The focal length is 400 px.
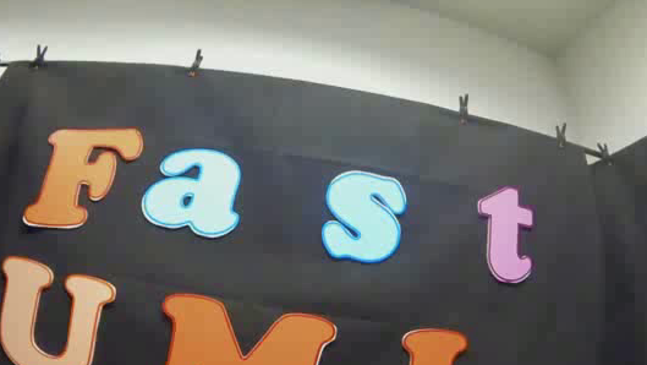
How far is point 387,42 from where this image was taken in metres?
1.94

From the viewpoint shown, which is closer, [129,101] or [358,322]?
[358,322]

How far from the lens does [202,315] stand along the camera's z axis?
2.168 feet

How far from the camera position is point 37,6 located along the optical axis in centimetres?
169.7

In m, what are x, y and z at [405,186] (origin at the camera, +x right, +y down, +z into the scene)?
(0.177, 0.009, 0.822)

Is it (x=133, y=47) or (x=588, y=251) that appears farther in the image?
(x=133, y=47)

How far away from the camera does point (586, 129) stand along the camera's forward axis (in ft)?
6.31

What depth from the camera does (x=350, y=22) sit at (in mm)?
1957

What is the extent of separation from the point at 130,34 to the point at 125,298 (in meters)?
1.66

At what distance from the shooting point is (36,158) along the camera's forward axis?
0.79 metres

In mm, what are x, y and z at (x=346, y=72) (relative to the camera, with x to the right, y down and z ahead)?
(120, -600, 1801)

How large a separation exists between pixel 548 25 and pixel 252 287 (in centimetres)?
263.2

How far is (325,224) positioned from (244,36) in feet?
4.73

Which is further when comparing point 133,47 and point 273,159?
point 133,47

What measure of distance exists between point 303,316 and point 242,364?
15.8cm

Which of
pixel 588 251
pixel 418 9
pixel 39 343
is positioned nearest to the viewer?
pixel 39 343

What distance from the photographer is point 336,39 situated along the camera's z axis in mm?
1887

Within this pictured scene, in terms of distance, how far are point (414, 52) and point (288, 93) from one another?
1.27 meters

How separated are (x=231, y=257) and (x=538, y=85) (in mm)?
2223

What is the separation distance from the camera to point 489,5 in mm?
2102

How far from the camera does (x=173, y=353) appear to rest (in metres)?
0.63

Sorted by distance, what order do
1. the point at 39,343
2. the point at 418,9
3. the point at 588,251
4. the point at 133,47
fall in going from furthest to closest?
the point at 418,9 → the point at 133,47 → the point at 588,251 → the point at 39,343

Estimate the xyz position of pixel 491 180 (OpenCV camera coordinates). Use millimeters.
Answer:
(394, -12, 851)
